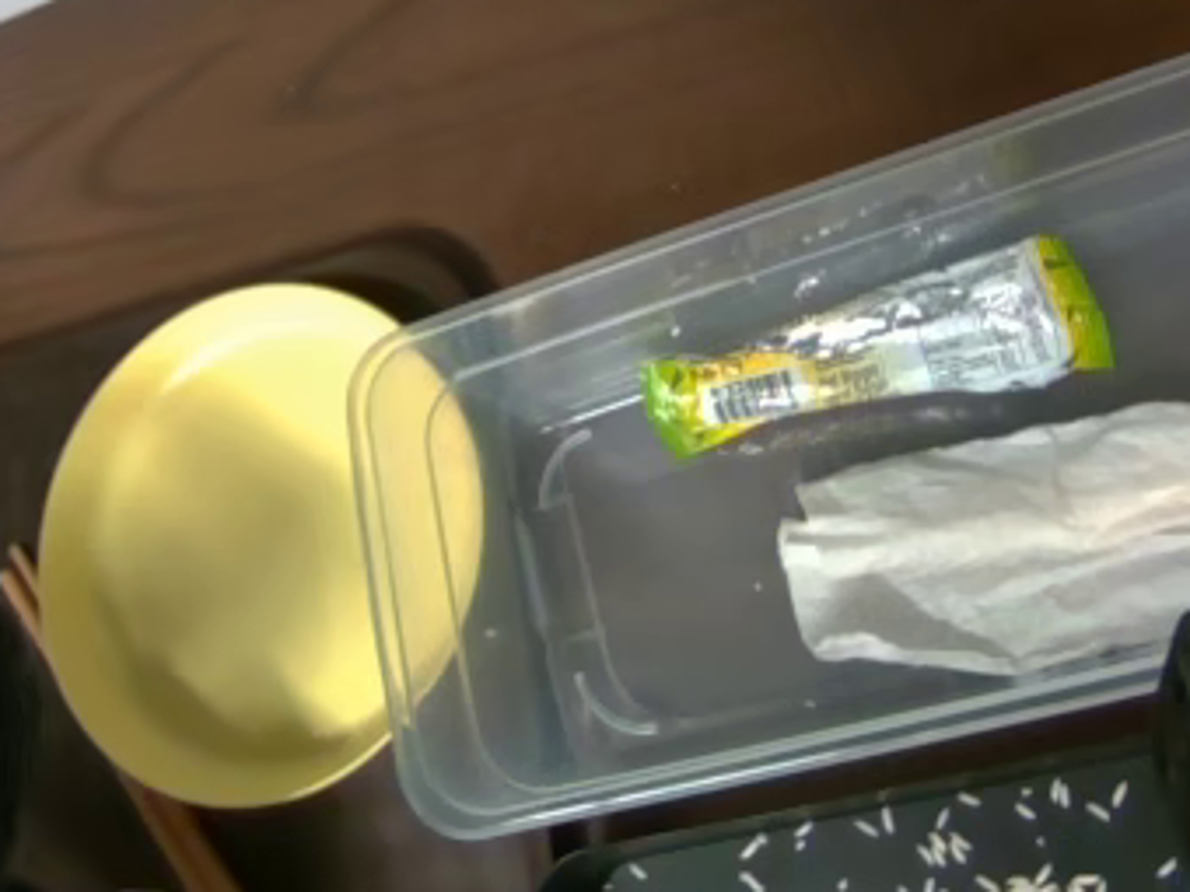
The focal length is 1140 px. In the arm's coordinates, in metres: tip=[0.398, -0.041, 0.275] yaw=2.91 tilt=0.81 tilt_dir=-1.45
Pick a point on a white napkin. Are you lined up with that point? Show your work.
White napkin: pixel (1016, 554)
Spot straight below the gripper: (892, 685)
Error right in the image ≈ 0.039 m
Error up in the image ≈ 0.036 m
Image right, in the arm's axes = (cos(yaw), sin(yaw)) = (cos(2.91), sin(2.91)) = (-0.973, 0.230)
Image up, in the arm's axes = (-sin(yaw), cos(yaw)) = (-0.230, -0.973)
Move = error right * image right + error up * image up = 0.039 * (-0.973, 0.230) + 0.036 * (-0.230, -0.973) = (-0.046, -0.026) m
Goal = tip + move = (0.398, -0.041) + (-0.046, -0.026) = (0.352, -0.067) m
Distance to move = sqrt((-0.046)^2 + (-0.026)^2) = 0.053 m
Lined up (within 0.02 m)? 0.053 >= 0.02, so no
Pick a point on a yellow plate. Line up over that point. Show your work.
Yellow plate: pixel (208, 610)
Spot straight below the gripper: (892, 685)
Error right in the image ≈ -0.250 m
Error up in the image ≈ 0.023 m
Image right, in the arm's axes = (cos(yaw), sin(yaw)) = (cos(2.91), sin(2.91)) = (-0.973, 0.230)
Image up, in the arm's axes = (-sin(yaw), cos(yaw)) = (-0.230, -0.973)
Move = error right * image right + error up * image up = -0.250 * (-0.973, 0.230) + 0.023 * (-0.230, -0.973) = (0.238, -0.080) m
Goal = tip + move = (0.398, -0.041) + (0.238, -0.080) = (0.636, -0.121) m
Distance to move = sqrt(0.238^2 + (-0.080)^2) = 0.251 m
Lined up before moving (within 0.02 m)? 0.251 >= 0.02, so no
